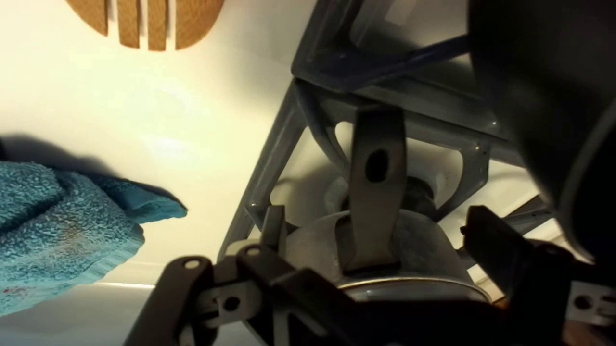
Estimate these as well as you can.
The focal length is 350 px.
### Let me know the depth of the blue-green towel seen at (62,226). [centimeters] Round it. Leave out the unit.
19

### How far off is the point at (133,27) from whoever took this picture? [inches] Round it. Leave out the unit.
6

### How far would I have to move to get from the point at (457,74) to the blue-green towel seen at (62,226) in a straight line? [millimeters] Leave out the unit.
230

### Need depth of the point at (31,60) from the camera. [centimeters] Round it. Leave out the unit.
16

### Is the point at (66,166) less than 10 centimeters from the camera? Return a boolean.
False

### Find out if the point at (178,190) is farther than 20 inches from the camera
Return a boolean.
False

